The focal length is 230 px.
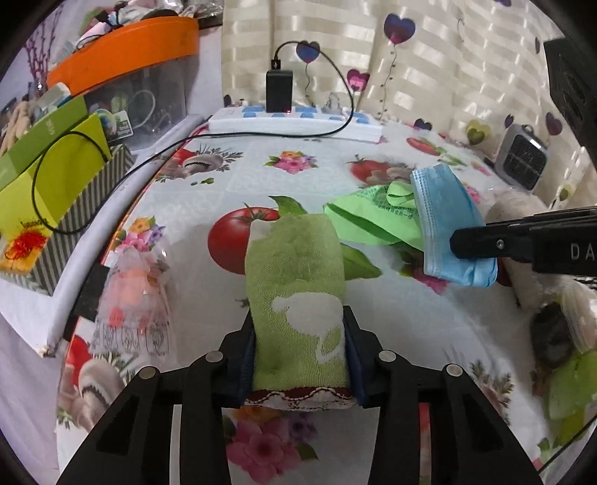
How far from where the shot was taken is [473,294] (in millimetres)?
147

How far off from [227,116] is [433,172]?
29.1cm

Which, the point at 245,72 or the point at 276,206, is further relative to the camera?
the point at 245,72

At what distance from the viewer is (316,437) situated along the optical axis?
9.0 centimetres

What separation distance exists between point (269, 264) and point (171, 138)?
33.5 cm

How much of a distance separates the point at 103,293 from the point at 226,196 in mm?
135

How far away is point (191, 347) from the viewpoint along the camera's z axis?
0.116 metres

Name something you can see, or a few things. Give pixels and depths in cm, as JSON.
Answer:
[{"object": "blurred netted pouch", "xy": [136, 291], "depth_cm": 10.7}, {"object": "counter", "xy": [261, 179], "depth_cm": 21.8}, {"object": "green towel", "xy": [297, 284], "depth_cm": 10.9}]

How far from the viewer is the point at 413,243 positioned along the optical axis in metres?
0.149

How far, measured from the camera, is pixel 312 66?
1.014ft

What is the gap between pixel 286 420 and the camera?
9.6 cm

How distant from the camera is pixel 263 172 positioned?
22.8cm

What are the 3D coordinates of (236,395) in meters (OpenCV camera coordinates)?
(-0.021, 0.047, 0.064)

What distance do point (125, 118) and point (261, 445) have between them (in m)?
0.431

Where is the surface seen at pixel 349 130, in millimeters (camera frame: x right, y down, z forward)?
(74, -178, 292)

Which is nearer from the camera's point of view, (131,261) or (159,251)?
(131,261)

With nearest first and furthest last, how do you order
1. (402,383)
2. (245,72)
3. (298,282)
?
1. (402,383)
2. (298,282)
3. (245,72)

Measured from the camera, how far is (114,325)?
0.309ft
